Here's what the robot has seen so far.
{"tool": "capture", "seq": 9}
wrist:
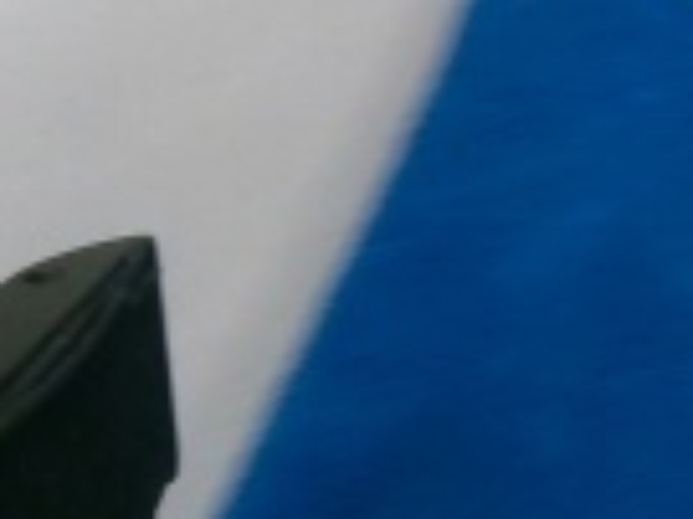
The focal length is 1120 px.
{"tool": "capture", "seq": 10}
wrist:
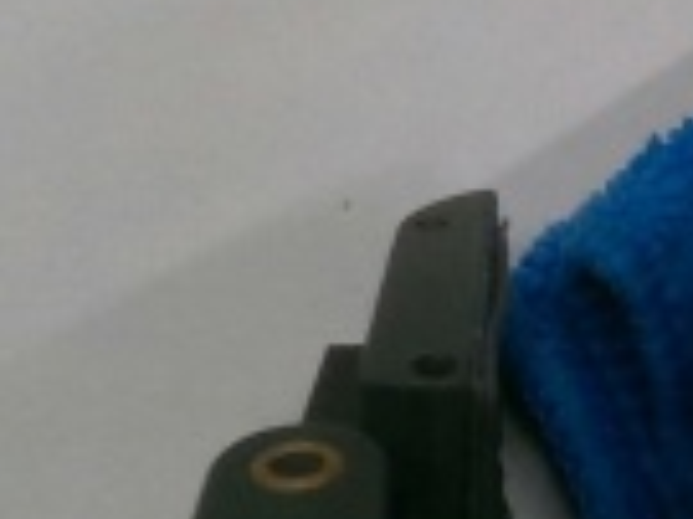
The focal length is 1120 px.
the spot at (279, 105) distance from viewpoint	12.4 centimeters.
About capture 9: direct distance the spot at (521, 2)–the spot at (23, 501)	14.5 centimeters.
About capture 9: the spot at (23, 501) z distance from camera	7.5 centimeters.
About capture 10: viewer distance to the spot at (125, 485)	10.8 centimeters.
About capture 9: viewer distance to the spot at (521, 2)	19.6 centimeters.
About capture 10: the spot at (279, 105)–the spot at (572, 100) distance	3.3 centimeters.
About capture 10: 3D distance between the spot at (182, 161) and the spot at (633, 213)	5.1 centimeters.
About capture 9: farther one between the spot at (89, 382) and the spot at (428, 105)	The spot at (428, 105).
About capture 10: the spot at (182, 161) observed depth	12.1 centimeters.
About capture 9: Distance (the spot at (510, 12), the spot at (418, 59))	2.0 centimeters.
